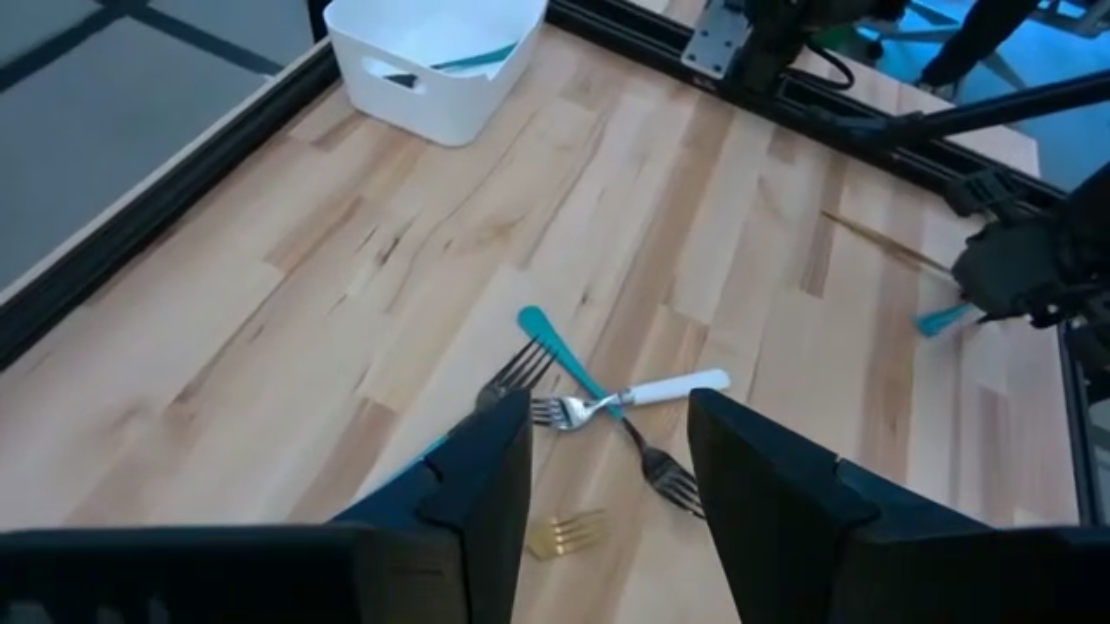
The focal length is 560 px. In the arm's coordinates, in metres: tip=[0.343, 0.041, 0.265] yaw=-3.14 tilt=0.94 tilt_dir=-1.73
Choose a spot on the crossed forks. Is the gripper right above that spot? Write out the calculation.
Crossed forks: at (597, 403)
Where the gripper would land: (485, 594)
Offset right in the image ≈ 0.069 m
Offset up in the image ≈ 0.124 m
Image right, in the arm's axes = (cos(yaw), sin(yaw)) = (cos(-3.14), sin(-3.14)) = (-1.000, -0.002)
Image up, in the arm's axes = (-sin(yaw), cos(yaw)) = (0.002, -1.000)
Move = offset right × image right + offset up × image up = 0.069 × (-1.000, -0.002) + 0.124 × (0.002, -1.000) = (-0.069, -0.124) m
Target = tip + move = (0.343, 0.041) + (-0.069, -0.124) = (0.274, -0.083) m
Length of the move = √((-0.069)² + (-0.124)²) = 0.142 m
Lined up (within 0.02 m)? 0.142 ≥ 0.02, so no
